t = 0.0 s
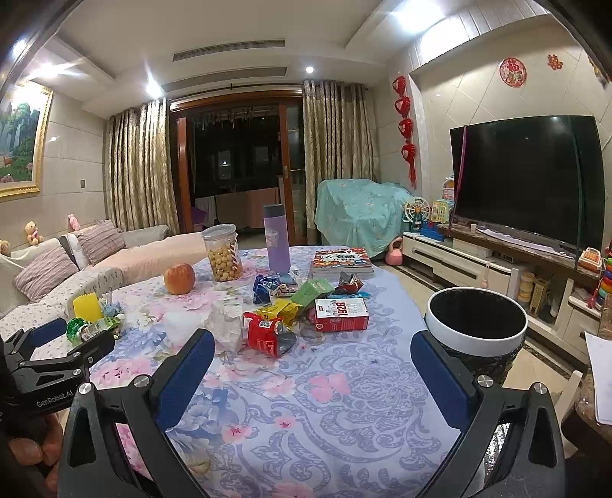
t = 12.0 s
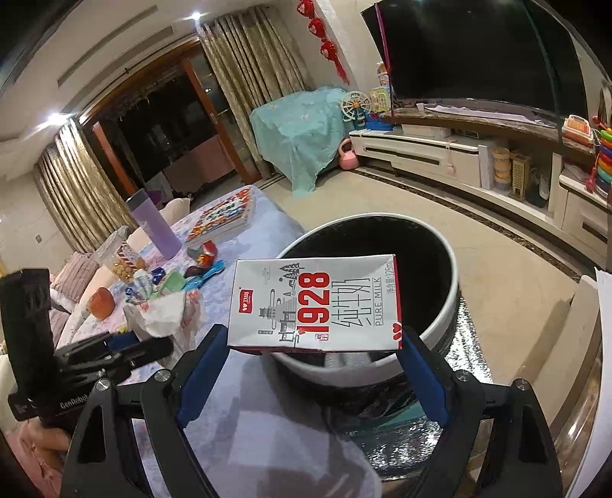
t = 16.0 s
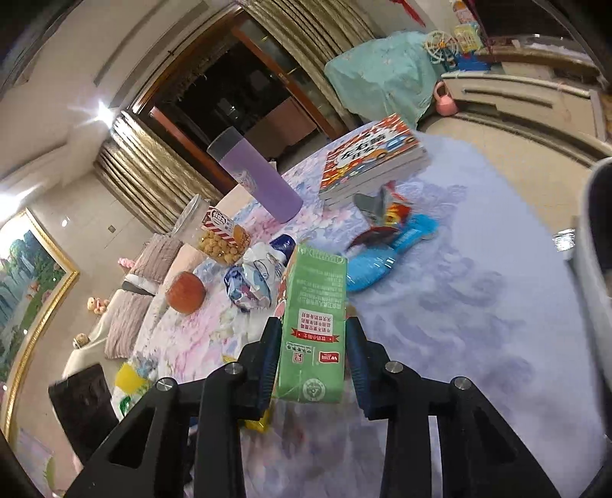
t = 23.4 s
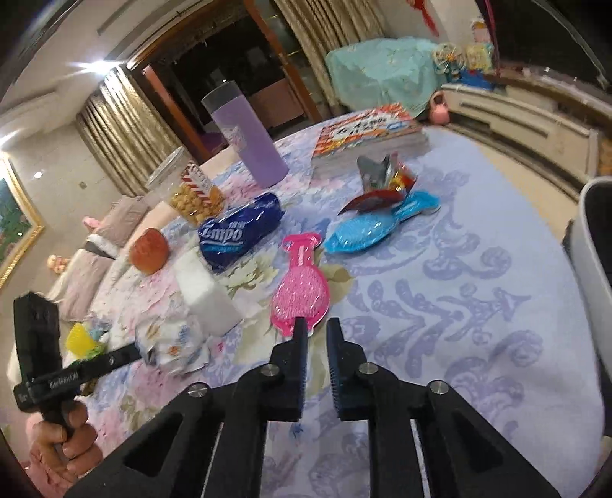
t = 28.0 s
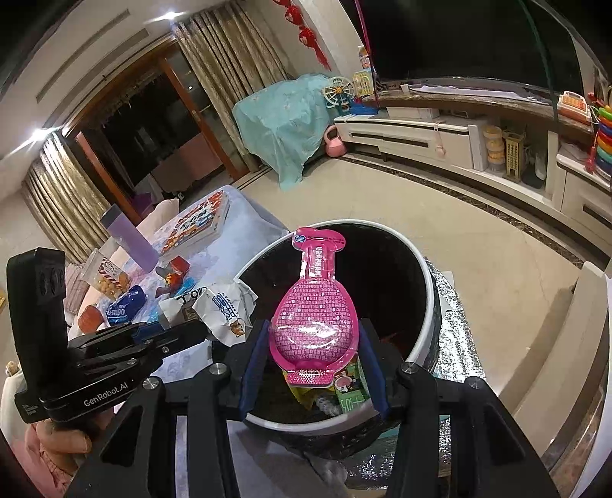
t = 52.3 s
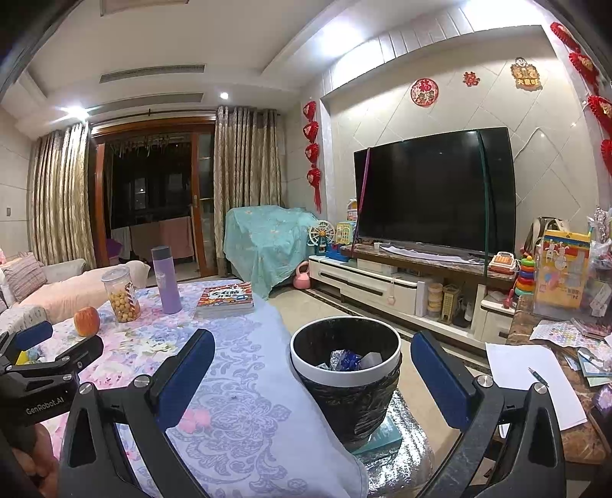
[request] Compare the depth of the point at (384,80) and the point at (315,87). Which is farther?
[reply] The point at (315,87)
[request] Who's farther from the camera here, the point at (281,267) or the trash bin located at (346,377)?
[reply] The point at (281,267)
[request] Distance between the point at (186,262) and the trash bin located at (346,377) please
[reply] 3.97 m
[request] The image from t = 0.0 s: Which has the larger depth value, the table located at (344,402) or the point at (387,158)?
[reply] The point at (387,158)
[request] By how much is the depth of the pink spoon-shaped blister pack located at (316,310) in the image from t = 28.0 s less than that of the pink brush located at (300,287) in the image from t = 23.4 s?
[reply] 0.05 m
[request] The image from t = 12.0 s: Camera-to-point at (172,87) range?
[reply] 2.26 m
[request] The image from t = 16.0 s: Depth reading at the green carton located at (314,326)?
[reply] 0.11 m
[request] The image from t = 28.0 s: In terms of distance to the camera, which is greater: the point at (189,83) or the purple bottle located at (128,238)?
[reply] The point at (189,83)
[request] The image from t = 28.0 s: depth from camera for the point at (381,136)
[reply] 1.24 m
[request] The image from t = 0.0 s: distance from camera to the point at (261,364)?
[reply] 0.31 m
